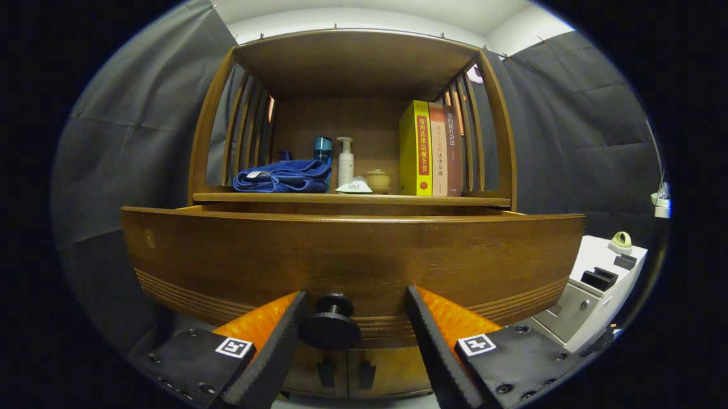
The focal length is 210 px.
Q1. Is the white pump bottle at column 345, row 160 less than 40 centimeters out from the lens? (Y/N)
A1. N

Q2. Work out how far the point at column 276, row 182 is from the camera's viewpoint. Use a full sentence.
A2. From where the picture was taken, the point at column 276, row 182 is about 37.0 centimeters away.

Q3. Which is the more distant of the countertop at column 354, row 198 and the folded blue towel at column 283, row 176? Use a full sentence.
A3. Of the countertop at column 354, row 198 and the folded blue towel at column 283, row 176, the more distant from the viewpoint is the folded blue towel.

Q4. Give me the range from the camera to the dark blue bottle at column 323, row 149. Use a full sentence.
A4. From the look of it, the dark blue bottle at column 323, row 149 is 55.1 centimeters from the camera.

Q5. Depth-wise, the point at column 269, row 318 or the small lidded pot at column 378, row 179: which comes first? Use a full sentence.
A5. In the depth comparison of the point at column 269, row 318 and the small lidded pot at column 378, row 179, the closer one is the point at column 269, row 318.

Q6. I want the one farther from the camera, the point at column 373, row 98 or the point at column 285, row 227. Use a full sentence.
A6. In terms of distance to the camera, between the point at column 373, row 98 and the point at column 285, row 227 the larger belongs to the point at column 373, row 98.

Q7. The point at column 280, row 72 vs the point at column 388, row 290, which is nearer the lens? Use a full sentence.
A7. Of the point at column 280, row 72 and the point at column 388, row 290, the shallower in depth is the point at column 388, row 290.

Q8. For this image, determine the depth of the point at column 437, row 300. Use a full sentence.
A8. Relative to the camera, the point at column 437, row 300 sits at a depth of 11.9 centimeters.

